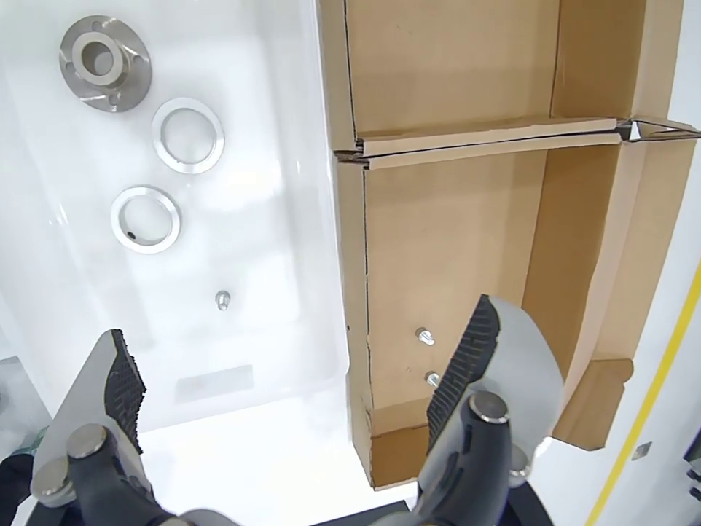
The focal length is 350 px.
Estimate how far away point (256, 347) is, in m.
0.34
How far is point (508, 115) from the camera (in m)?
0.29
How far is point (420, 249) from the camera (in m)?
0.33
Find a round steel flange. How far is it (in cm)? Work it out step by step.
Position in the image: (103, 60)
Endpoints: (60, 63), (150, 63)
Span in the image = 150 - 60 = 90 px
Physical span ≈ 5.4 cm
Distance from the camera = focal length × physical span / span in the image = 350 × 5.4 / 90 = 21.0 cm
